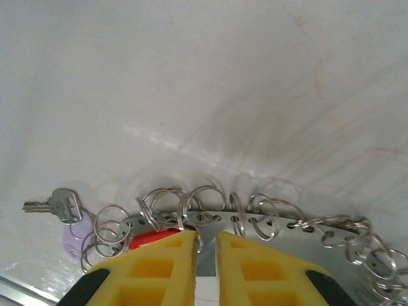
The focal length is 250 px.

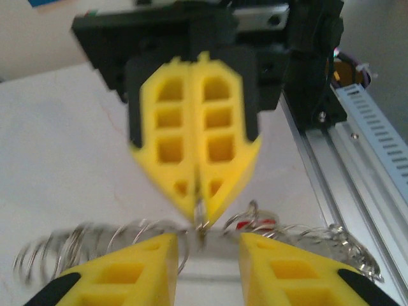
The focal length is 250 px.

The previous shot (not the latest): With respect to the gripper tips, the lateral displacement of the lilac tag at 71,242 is 3.8 in to the left.
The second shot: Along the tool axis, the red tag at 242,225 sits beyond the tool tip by 6.3 in.
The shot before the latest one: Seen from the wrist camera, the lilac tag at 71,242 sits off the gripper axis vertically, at 2.7 in down.
